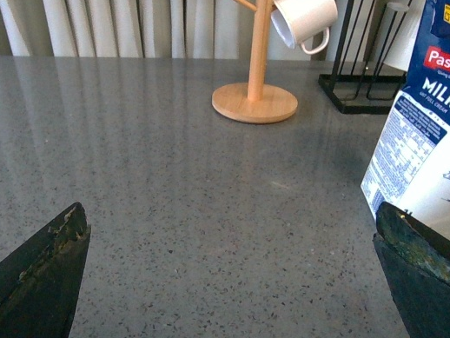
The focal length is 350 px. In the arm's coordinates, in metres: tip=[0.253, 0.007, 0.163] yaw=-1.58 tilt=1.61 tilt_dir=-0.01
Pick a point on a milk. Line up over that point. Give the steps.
Milk: pixel (430, 129)
Going straight down, the gripper lands: below the picture
Error right in the picture ~ 0.170 m
Error up in the picture ~ 0.151 m
Picture right, in the arm's axes = (cos(yaw), sin(yaw)) = (cos(-1.58), sin(-1.58)) = (-0.009, -1.000)
Picture up, in the arm's axes = (-sin(yaw), cos(yaw)) = (1.000, -0.009)
Move = error right * picture right + error up * picture up = 0.170 * (-0.009, -1.000) + 0.151 * (1.000, -0.009) = (0.149, -0.171) m
New position = tip + move = (0.253, 0.007) + (0.149, -0.171) = (0.402, -0.164) m
Length of the move = sqrt(0.149**2 + (-0.171)**2) = 0.227 m
Lined up to begin with (within 0.02 m)? 0.227 >= 0.02, so no
